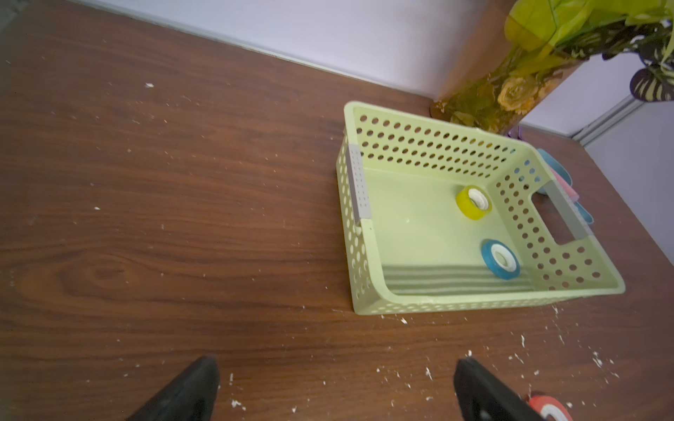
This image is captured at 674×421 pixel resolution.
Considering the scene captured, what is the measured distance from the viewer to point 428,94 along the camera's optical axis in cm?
53.9

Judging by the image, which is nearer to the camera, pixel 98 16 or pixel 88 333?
pixel 88 333

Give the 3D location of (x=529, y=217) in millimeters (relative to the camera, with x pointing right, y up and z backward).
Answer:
(282, 10, -348)

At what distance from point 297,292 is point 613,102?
0.914m

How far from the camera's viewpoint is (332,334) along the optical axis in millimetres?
226

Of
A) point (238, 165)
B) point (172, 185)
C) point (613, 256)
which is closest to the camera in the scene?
point (172, 185)

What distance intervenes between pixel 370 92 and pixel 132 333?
0.488 metres

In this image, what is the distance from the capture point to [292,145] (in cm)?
33.4

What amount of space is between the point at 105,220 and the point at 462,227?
0.417 m

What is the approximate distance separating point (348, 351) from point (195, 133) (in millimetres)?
297

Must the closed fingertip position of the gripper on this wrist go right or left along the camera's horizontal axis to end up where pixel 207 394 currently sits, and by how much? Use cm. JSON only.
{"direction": "left", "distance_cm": 4.7}

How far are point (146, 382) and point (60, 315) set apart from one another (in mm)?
82

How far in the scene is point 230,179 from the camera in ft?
0.909

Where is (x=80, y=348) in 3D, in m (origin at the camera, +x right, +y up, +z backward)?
(-0.187, -0.084, -0.171)

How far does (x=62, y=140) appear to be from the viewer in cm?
24.3

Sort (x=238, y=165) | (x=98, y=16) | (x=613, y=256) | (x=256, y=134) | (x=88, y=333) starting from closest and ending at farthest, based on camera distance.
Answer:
(x=88, y=333), (x=238, y=165), (x=256, y=134), (x=98, y=16), (x=613, y=256)

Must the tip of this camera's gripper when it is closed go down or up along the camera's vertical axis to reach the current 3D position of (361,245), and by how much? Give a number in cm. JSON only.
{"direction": "up", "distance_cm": 3.3}

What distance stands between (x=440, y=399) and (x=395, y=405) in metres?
0.048

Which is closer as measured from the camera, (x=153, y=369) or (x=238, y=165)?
(x=153, y=369)

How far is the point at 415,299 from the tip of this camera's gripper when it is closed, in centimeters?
10.0

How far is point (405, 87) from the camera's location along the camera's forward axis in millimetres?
522

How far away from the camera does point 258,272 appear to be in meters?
0.235

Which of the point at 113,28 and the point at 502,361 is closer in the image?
the point at 502,361

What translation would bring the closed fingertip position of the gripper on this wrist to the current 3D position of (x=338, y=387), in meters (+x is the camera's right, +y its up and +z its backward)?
(0.001, -0.082, -0.111)

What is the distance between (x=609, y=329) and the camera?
34.2 cm

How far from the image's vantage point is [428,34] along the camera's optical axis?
1.454 feet

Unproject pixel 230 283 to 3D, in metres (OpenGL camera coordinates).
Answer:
(-0.101, -0.052, -0.222)
